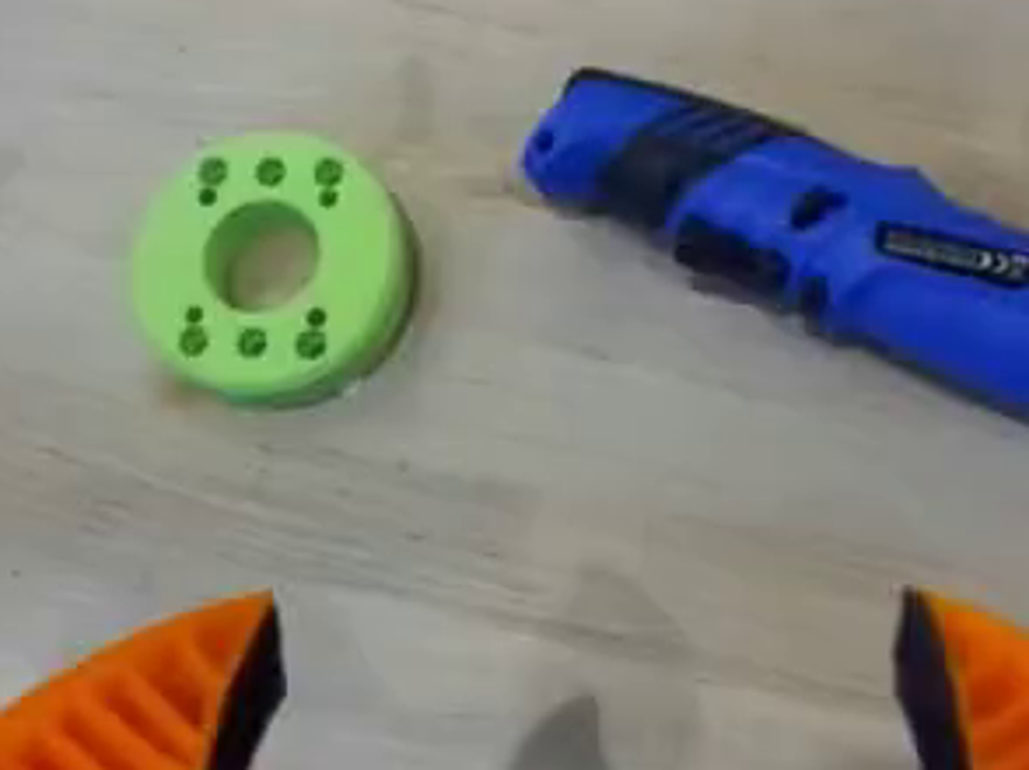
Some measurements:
> For a two-finger grasp, how wide is the lime-green disc?
That'd be about 89mm.
> what is distance of the lime-green disc to the camera
Around 396mm.
